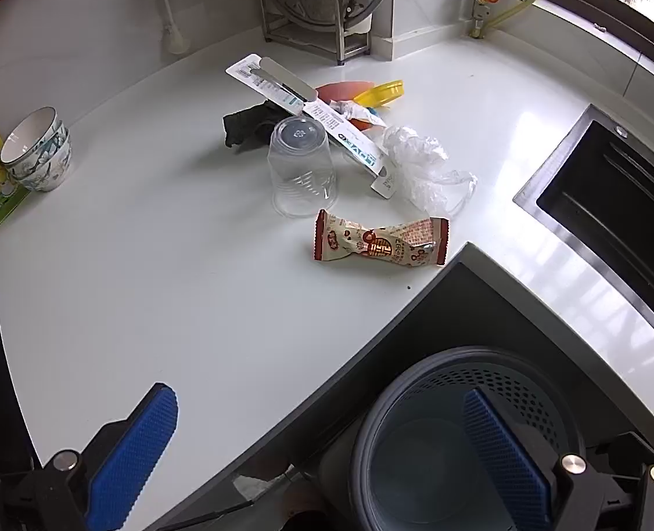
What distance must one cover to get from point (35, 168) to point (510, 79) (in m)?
0.812

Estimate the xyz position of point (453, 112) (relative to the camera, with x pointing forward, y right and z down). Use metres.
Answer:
(0.470, 0.188, -0.228)

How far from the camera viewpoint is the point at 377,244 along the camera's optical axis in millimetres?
313

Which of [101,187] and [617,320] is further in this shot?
[101,187]

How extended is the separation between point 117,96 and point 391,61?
49.4 centimetres

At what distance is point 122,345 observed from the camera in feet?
0.967

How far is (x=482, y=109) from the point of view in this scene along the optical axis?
0.478 meters

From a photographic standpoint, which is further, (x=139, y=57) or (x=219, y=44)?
(x=219, y=44)

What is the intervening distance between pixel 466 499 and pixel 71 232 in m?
0.711

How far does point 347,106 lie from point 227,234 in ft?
0.696

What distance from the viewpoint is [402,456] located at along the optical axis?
1.703 ft

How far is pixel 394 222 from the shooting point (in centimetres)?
36.0

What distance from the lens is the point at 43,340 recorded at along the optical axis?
0.297m

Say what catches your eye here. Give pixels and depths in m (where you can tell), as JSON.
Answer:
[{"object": "upturned clear plastic cup", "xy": [302, 167]}, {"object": "black scrap", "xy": [247, 128], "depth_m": 0.390}, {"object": "white counter", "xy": [158, 276], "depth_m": 0.334}, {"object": "blue-grey perforated bin", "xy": [460, 468], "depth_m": 0.488}, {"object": "long white card package", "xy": [349, 139], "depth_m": 0.365}, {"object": "yellow lid", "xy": [382, 93], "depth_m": 0.412}]

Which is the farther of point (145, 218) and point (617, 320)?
point (145, 218)

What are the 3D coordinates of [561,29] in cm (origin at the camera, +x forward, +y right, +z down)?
(50.3, 49.5, -50.8)

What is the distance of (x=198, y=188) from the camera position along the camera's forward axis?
39.9cm

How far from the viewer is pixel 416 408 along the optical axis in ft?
1.575
